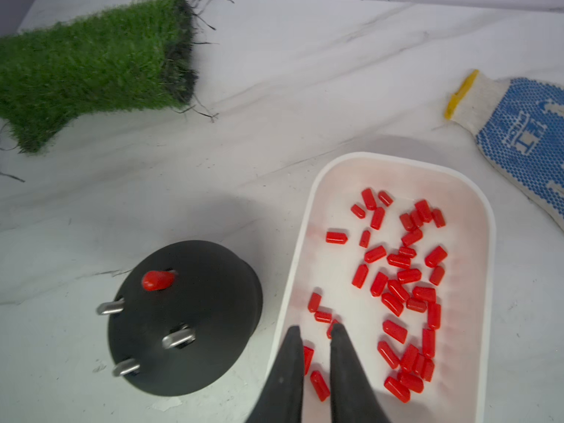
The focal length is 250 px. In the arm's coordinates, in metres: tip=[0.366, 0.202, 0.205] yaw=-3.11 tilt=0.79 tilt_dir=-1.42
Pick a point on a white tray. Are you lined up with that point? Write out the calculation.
White tray: pixel (323, 267)
Where the gripper would land, going straight down: (335, 303)
Error right in the image: about -0.013 m
Error up in the image: about 0.034 m
Image right, in the arm's axes = (cos(yaw), sin(yaw)) = (cos(-3.11), sin(-3.11)) = (-1.000, -0.032)
Image up, in the arm's axes = (-sin(yaw), cos(yaw)) = (0.032, -1.000)
Move = error right * image right + error up * image up = -0.013 * (-1.000, -0.032) + 0.034 * (0.032, -1.000) = (0.014, -0.034) m
Target = tip + move = (0.366, 0.202) + (0.014, -0.034) = (0.380, 0.168) m
Distance to move = sqrt(0.014^2 + (-0.034)^2) = 0.037 m
Lined up (within 0.02 m)? 0.037 >= 0.02, so no
